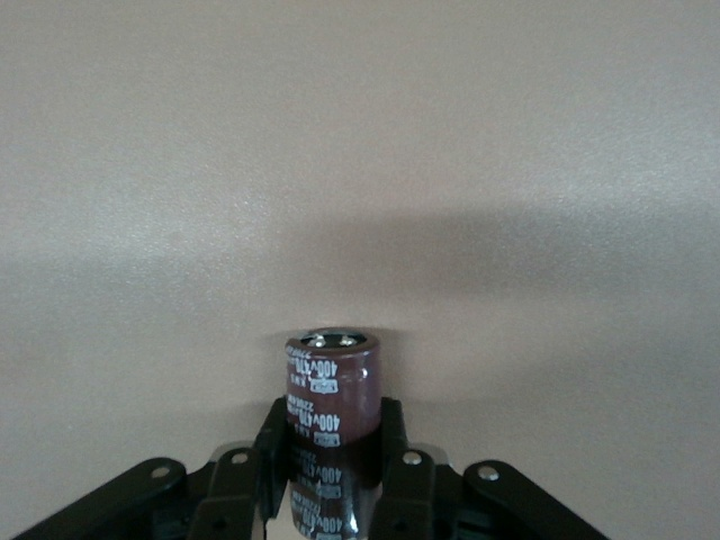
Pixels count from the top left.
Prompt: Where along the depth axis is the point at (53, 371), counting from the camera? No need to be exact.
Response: Approx. 16 cm

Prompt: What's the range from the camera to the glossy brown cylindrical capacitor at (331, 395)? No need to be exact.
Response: Approx. 13 cm

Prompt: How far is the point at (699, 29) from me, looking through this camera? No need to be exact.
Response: Approx. 15 cm

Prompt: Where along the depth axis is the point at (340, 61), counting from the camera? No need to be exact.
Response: Approx. 15 cm

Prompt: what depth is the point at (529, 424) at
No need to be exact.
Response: Approx. 16 cm

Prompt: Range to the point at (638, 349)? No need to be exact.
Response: Approx. 16 cm

